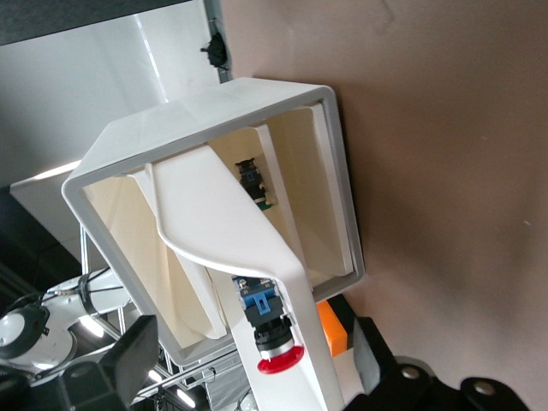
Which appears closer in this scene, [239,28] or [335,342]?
[335,342]

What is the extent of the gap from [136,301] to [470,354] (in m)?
0.354

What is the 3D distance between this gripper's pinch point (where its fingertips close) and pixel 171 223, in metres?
0.090

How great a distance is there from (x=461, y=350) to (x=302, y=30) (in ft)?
1.270

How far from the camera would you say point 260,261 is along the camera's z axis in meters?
0.158

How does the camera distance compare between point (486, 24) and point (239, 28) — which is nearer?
point (486, 24)

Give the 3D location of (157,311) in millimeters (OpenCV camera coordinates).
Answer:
(-146, 125, 404)

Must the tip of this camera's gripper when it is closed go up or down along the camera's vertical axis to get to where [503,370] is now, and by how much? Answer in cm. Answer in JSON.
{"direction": "down", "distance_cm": 7.3}

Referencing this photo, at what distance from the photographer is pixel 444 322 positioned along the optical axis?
0.332 metres

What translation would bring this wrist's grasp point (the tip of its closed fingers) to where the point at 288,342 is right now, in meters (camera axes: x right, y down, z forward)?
(0.019, 0.039, 0.086)

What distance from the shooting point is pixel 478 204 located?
23.8cm

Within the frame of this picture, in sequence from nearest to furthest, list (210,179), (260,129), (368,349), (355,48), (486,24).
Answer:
1. (368,349)
2. (486,24)
3. (210,179)
4. (355,48)
5. (260,129)

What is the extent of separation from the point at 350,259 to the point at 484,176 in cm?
26.7

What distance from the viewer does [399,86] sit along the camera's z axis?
271 mm

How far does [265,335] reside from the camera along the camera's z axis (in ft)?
0.820

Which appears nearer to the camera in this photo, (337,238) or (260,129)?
(260,129)

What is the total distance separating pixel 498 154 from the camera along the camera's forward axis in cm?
20.7

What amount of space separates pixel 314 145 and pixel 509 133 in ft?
0.784

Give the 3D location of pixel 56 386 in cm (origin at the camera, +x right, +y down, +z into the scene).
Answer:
(-6.7, 5.4, 10.0)

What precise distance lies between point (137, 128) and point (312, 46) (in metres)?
0.255

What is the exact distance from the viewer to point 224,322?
0.447m

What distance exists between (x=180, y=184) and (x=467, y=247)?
0.234 m

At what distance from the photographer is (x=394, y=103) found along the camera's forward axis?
285 millimetres

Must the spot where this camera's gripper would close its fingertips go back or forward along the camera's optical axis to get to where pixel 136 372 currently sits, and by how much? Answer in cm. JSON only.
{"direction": "back", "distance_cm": 3.7}

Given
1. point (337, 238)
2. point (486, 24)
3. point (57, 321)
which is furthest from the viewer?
point (57, 321)

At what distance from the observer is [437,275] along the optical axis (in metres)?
0.315

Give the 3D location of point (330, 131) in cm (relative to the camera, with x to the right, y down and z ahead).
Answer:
(6.1, -8.8, 37.6)
